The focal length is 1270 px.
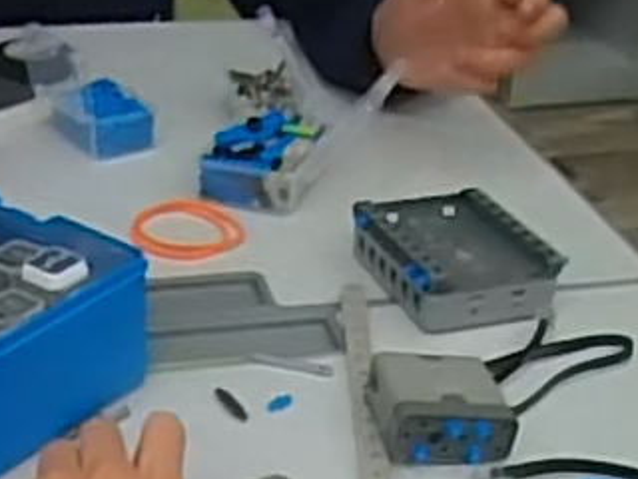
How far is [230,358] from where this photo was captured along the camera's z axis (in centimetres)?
62.6

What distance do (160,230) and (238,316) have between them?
9.6cm

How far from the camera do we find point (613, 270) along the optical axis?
739mm

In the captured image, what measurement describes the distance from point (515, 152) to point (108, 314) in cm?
38.7

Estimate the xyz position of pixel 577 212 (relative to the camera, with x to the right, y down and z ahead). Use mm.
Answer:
(155, -16, 781)

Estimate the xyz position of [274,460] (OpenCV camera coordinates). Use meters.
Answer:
(-0.020, 0.097, 0.554)

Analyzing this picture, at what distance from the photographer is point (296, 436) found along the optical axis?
570mm

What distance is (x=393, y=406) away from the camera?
0.554 m

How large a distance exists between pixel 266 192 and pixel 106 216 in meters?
0.108

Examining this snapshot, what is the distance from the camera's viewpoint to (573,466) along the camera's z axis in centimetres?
56.1

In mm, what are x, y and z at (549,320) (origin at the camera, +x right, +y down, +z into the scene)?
(116, 41, 653)

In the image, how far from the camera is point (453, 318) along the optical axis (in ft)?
2.130

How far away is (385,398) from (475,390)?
0.043 meters

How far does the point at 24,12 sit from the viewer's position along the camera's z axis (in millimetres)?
1082

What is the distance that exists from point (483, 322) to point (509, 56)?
0.236 metres

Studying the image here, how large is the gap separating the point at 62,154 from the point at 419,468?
378 millimetres

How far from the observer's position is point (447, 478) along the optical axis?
0.553 m

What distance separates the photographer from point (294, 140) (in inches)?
31.03
